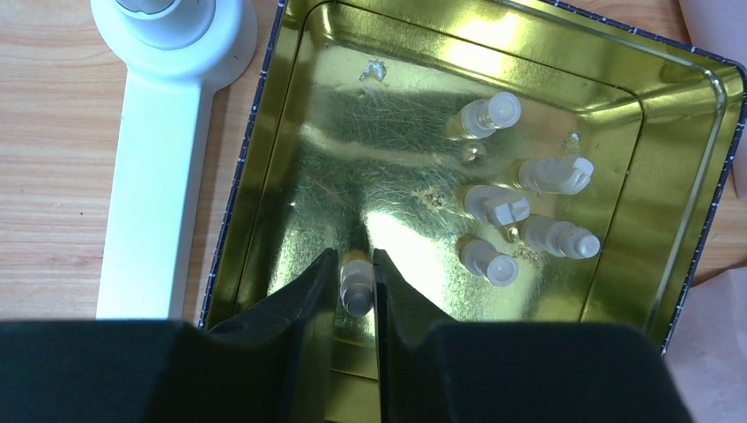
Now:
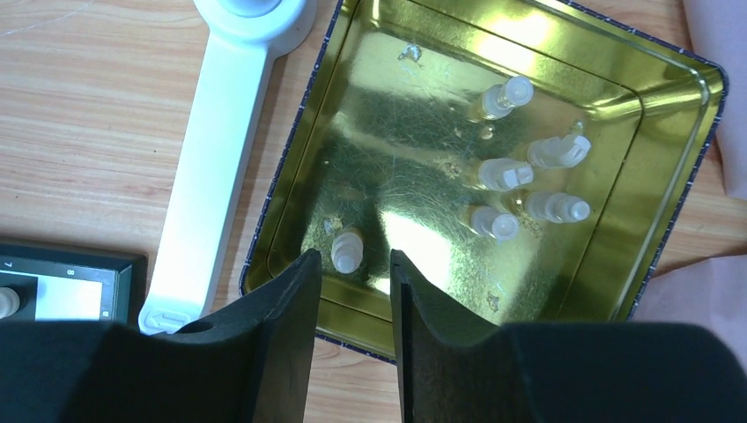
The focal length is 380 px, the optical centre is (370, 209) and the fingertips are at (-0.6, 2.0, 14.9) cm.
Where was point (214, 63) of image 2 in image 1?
[135, 106]
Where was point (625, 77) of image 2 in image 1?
[622, 78]
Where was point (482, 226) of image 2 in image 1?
[475, 266]
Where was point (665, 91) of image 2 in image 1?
[671, 93]
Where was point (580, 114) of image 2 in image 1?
[571, 120]
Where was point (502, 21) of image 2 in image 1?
[476, 26]
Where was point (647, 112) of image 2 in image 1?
[649, 116]
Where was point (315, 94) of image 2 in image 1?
[266, 124]
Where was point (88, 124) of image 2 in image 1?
out of view
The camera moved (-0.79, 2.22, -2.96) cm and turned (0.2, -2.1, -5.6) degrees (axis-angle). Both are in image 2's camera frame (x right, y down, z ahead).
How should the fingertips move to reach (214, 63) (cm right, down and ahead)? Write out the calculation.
Match in image 1: (135, 106)
Lens distortion: small
With the camera's turn undone = (135, 106) rotated by (-0.2, 2.1, 5.6) degrees = (165, 88)
Parallax in x = 165 − 214 = -49 px
Pixels from centre = 165 − 370 = -205 px
Depth = (focal length × move right − pixels from centre × move ahead) / parallax = (380 × (-0.79) − (-205) × (-2.96)) / (-49) = (-300.2 − 606.8) / (-49) = -907 / (-49) = 18.5 cm
Right of the camera = (x − centre x) × depth / focal length = (214 − 370) × 18.5 / 380 = -7.6 cm
Down from the camera = (y − centre y) × depth / focal length = (63 − 209) × 18.5 / 380 = -7.1 cm
Offset = (right, down, depth) − fingertips = (-7.6, -7.1, 18.5) − (-0.6, 2.0, 14.9) = (-7.0, -9.1, 3.6) cm
Would the fingertips close on that exact spot? no
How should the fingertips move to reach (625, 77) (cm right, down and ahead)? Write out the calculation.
Match in image 1: (622, 78)
Lens distortion: small
With the camera's turn undone = (622, 78) rotated by (-0.2, 2.1, 5.6) degrees = (654, 103)
Parallax in x = 654 − 625 = 29 px
Pixels from centre = 654 − 370 = 284 px
Depth = (focal length × move right − pixels from centre × move ahead) / parallax = (380 × (-0.79) − 284 × (-2.96)) / 29 = (-300.2 − (-840.64)) / 29 = 540.44 / 29 = 18.6 cm
Right of the camera ≈ 12.7 cm
Down from the camera ≈ -6.6 cm
Offset = (right, down, depth) − fingertips = (12.7, -6.6, 18.6) − (-0.6, 2.0, 14.9) = (13.3, -8.6, 3.7) cm
Would the fingertips close on that exact spot? no
